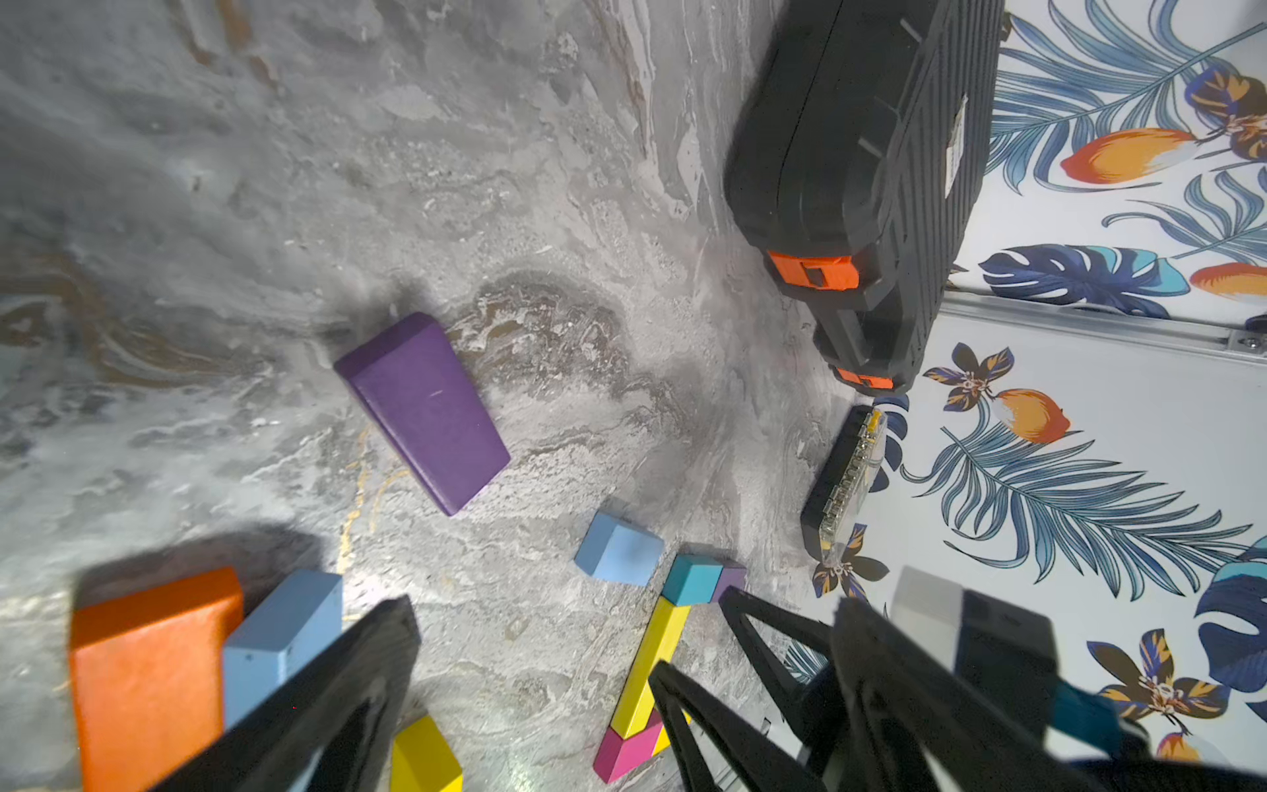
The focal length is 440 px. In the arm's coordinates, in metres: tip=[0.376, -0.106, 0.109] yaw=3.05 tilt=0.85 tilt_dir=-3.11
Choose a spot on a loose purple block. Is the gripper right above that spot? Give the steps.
Loose purple block: at (424, 411)
Going straight down, the gripper lands at: (436, 477)
Offset right in the picture ≈ 0.000 m
Offset up in the picture ≈ 0.022 m
Picture right, in the arm's axes = (cos(yaw), sin(yaw)) = (cos(3.05), sin(3.05)) = (-0.996, 0.091)
Picture up, in the arm's axes = (-sin(yaw), cos(yaw)) = (-0.091, -0.996)
Move = offset right · picture right + offset up · picture up = 0.000 · (-0.996, 0.091) + 0.022 · (-0.091, -0.996) = (-0.002, -0.022) m
New position = tip + move = (0.376, -0.106) + (-0.002, -0.022) = (0.374, -0.128) m
Distance to move = √((-0.002)² + (-0.022)²) = 0.022 m
Lined up (within 0.02 m)? 0.022 ≥ 0.02, so no
